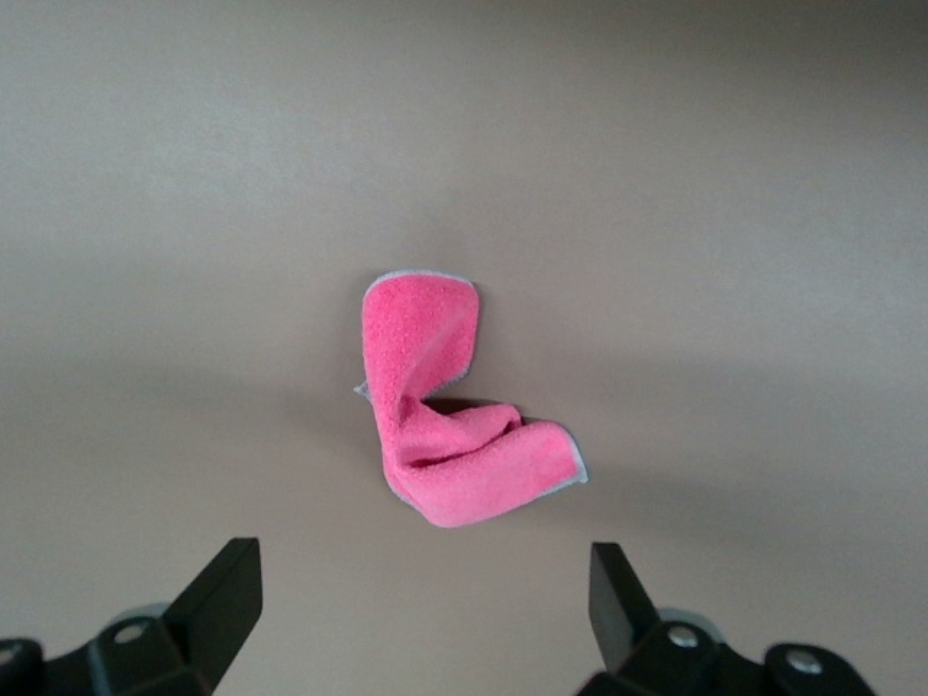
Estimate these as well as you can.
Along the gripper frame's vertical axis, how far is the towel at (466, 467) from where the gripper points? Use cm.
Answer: down 2.3 centimeters
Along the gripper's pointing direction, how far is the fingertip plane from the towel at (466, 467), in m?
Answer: 0.148 meters
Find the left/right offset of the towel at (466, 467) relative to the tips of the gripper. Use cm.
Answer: right 1.1 centimeters
